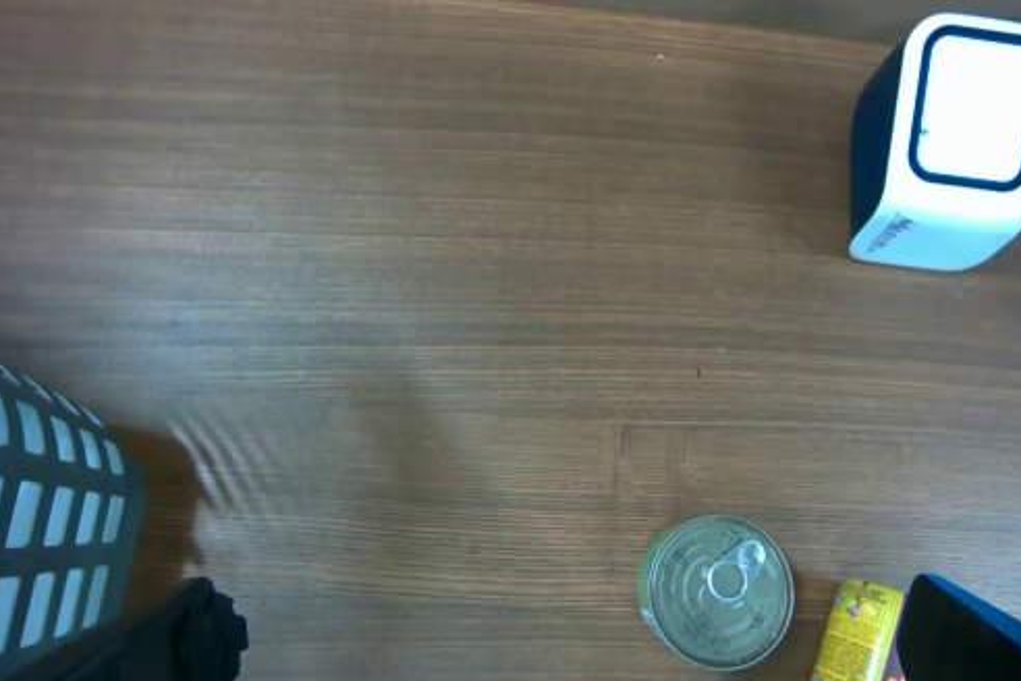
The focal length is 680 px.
1. How wide is the can located at column 714, row 574 where the fingers would close on it? [millimetres]
78 millimetres
